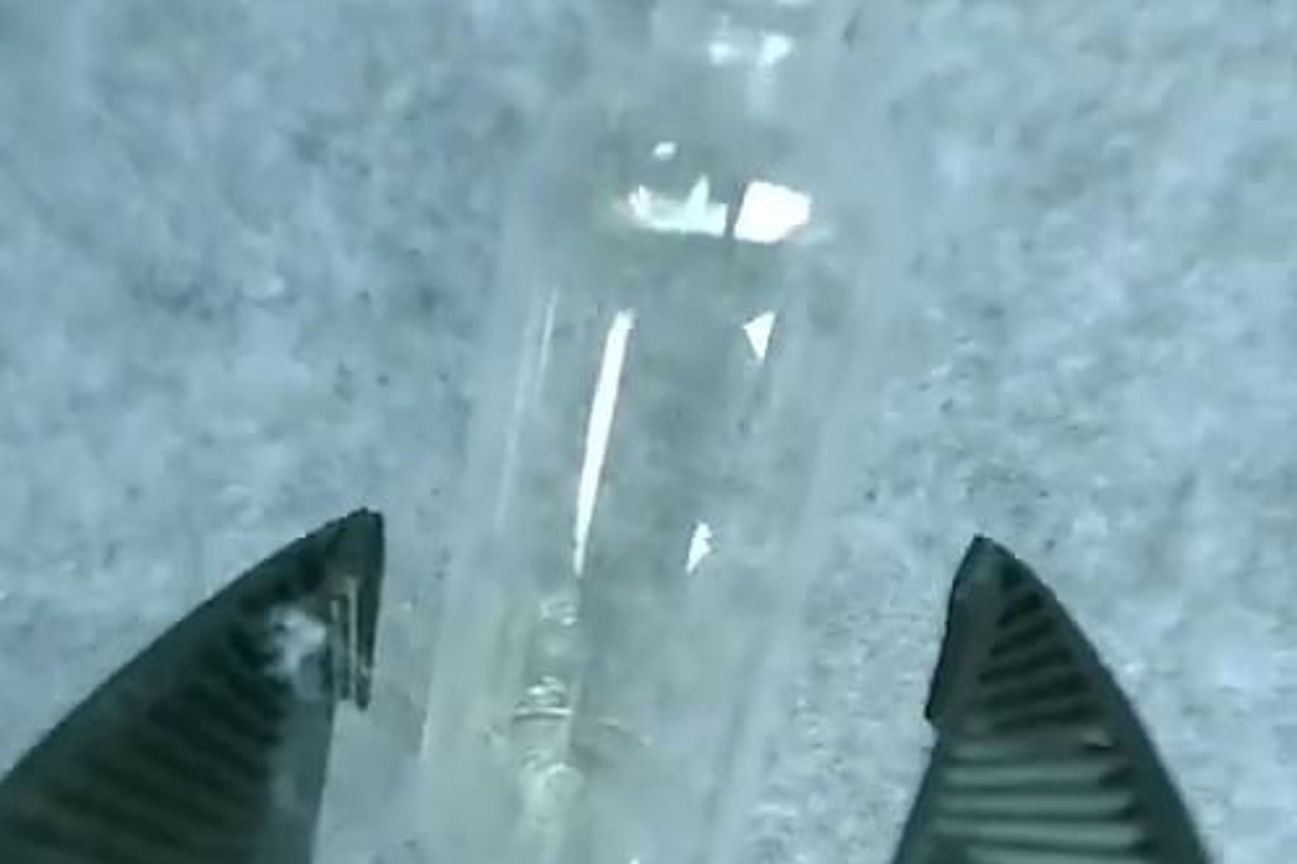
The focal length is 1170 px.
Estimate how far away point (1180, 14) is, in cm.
13.5
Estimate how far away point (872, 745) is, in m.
0.172
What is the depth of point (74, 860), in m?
0.079
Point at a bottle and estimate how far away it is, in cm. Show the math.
Position in the image: (695, 277)
Edges: (482, 388), (844, 455)
Apparent size = √((844 − 482)² + (455 − 388)²) = 368 px
Actual size ≈ 4.9 cm
Distance = focal length × actual size ÷ apparent size = 1170 × 4.9 ÷ 368 = 15.6 cm
